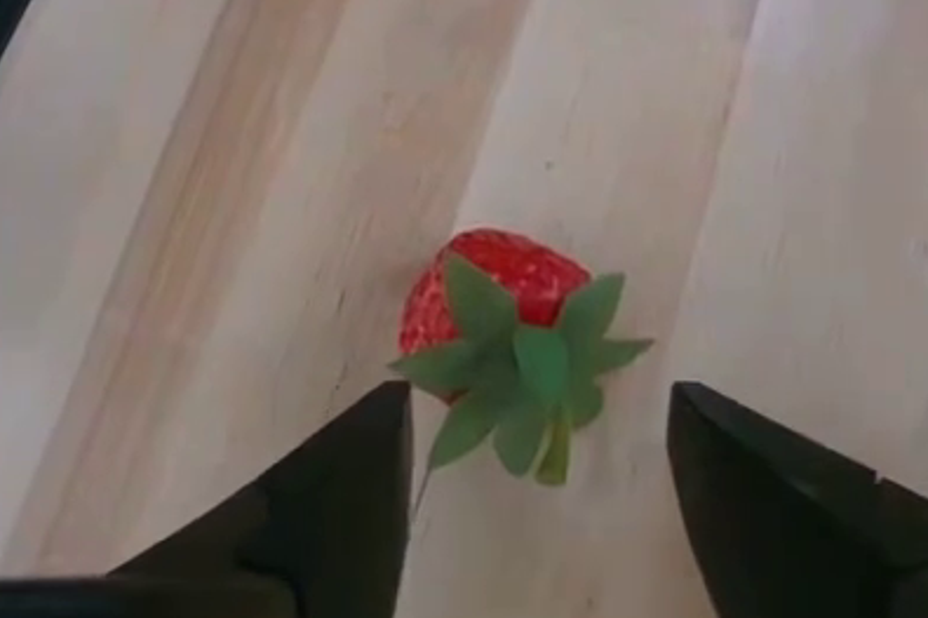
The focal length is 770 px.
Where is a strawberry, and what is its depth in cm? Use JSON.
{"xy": [508, 311], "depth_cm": 12.6}
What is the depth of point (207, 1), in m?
0.188
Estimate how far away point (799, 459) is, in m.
0.080
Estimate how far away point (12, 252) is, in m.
0.180
